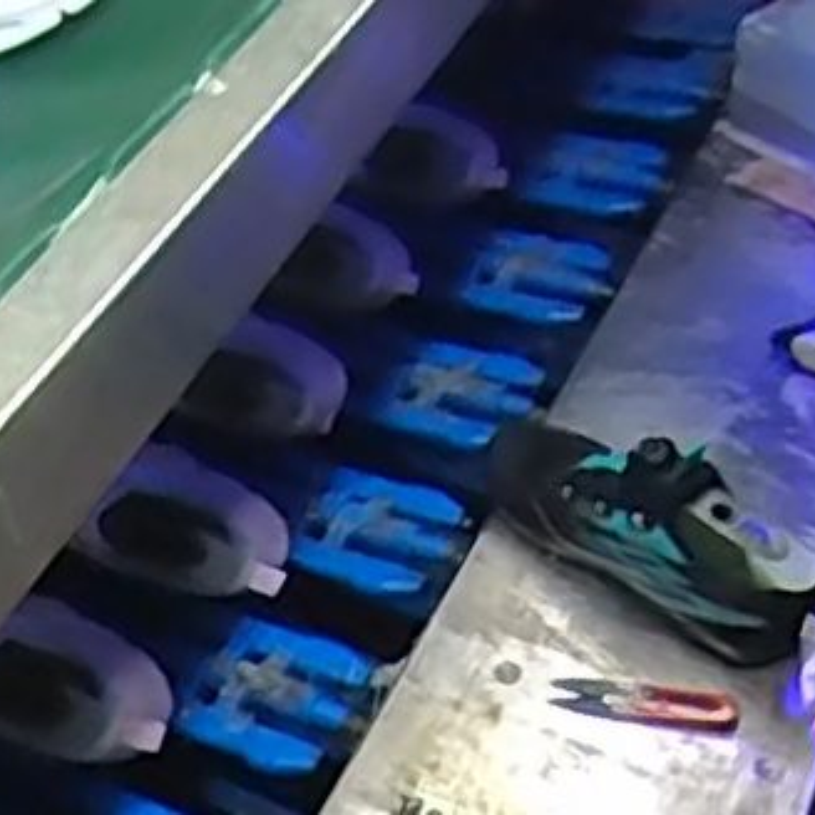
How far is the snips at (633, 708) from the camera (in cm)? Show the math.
Edges: (551, 698), (738, 720)
Real size: about 10.5 cm
Size in pixels = sqrt((738 - 551)^2 + (720 - 698)^2) = 188 px
Focal length: about 1470 px
Distance = focal length * real size / size in pixels = 1470 * 10.5 / 188 = 82.1 cm
